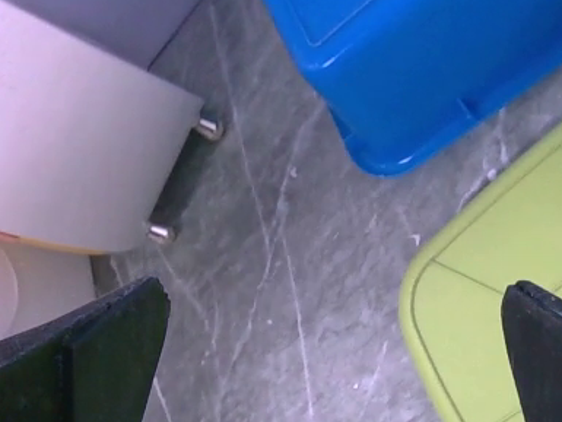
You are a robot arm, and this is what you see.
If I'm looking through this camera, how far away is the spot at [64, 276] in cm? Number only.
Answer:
66.8
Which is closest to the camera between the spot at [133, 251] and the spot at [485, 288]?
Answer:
spot at [485, 288]
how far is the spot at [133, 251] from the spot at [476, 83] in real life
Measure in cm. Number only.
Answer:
43.4
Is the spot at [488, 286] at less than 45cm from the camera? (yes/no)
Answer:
Yes.
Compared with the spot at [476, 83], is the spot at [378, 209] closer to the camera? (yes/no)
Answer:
No.
